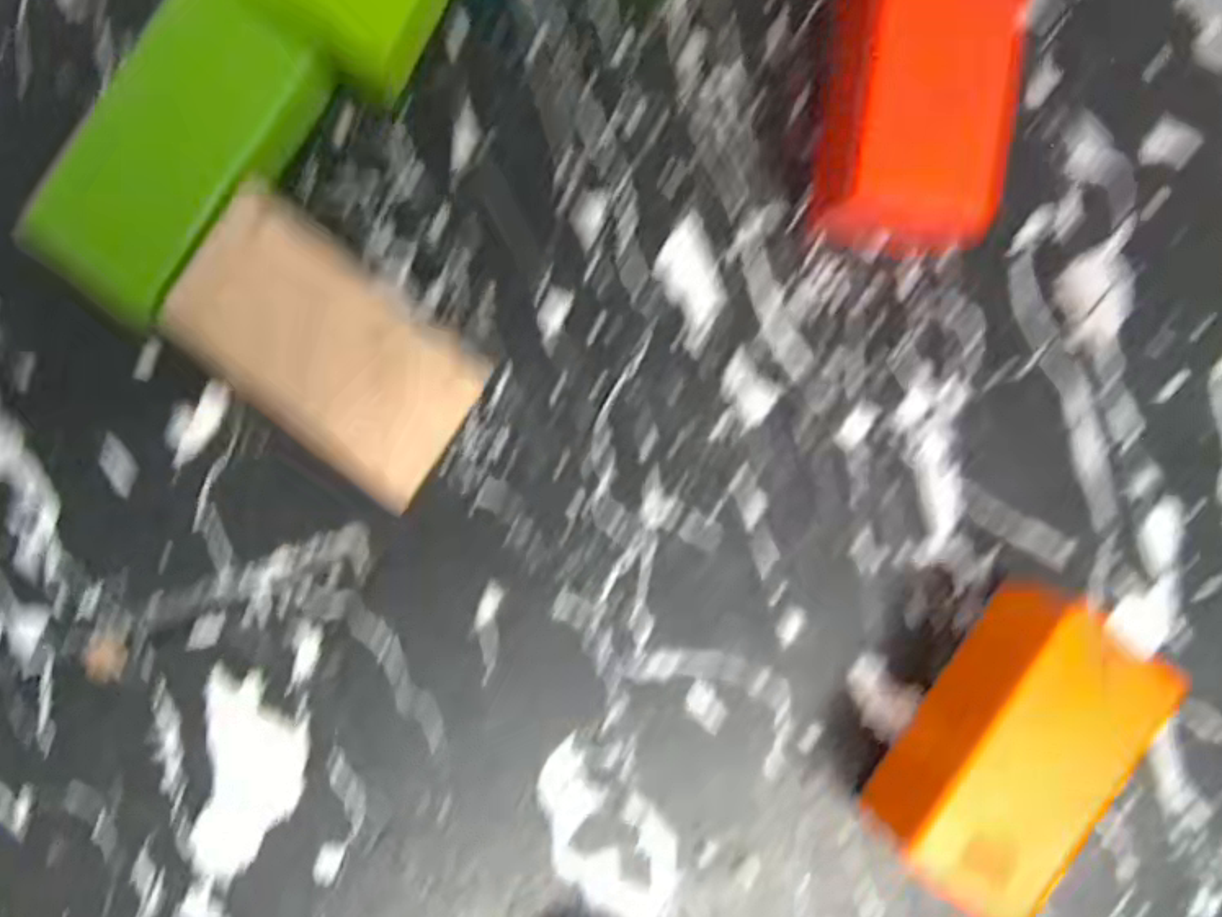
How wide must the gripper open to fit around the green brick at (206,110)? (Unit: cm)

3.0 cm.

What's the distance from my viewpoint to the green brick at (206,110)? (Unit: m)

0.208 m.

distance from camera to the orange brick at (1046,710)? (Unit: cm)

21.7 cm.

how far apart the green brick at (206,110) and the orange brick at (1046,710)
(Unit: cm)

19.6 cm.

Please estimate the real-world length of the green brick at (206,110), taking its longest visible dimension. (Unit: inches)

2.3 in.

